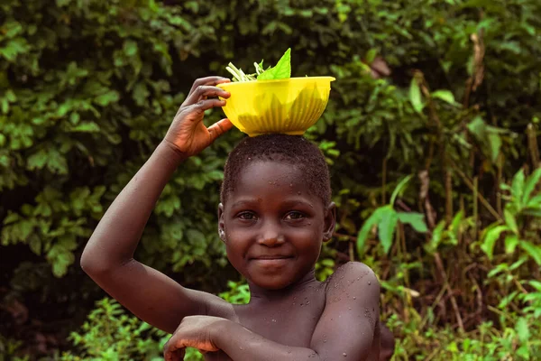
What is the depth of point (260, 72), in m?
2.277
